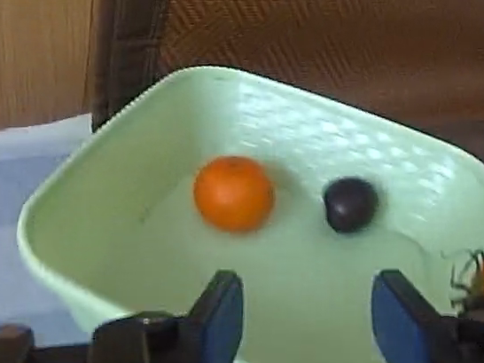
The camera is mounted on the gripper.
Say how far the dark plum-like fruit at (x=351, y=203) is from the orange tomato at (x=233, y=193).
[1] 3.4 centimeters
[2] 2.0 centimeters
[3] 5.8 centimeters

3

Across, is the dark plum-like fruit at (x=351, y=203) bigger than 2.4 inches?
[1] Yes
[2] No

2

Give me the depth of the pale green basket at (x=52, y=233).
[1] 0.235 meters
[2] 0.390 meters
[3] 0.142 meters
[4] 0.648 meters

1

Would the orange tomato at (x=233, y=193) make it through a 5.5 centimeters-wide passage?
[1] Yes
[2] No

1

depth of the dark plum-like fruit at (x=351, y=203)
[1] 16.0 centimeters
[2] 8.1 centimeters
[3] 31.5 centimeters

3

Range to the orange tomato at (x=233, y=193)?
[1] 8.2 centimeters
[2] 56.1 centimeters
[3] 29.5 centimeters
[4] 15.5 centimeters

3

